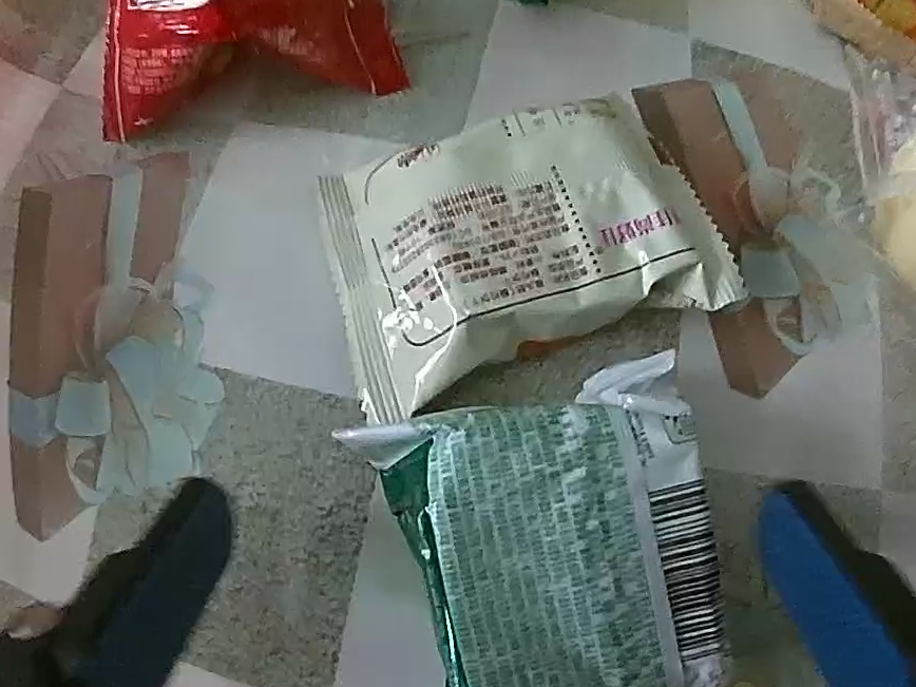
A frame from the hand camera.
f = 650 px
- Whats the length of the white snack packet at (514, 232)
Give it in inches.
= 3.3
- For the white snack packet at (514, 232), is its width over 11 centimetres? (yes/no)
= No
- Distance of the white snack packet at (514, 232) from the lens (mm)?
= 135
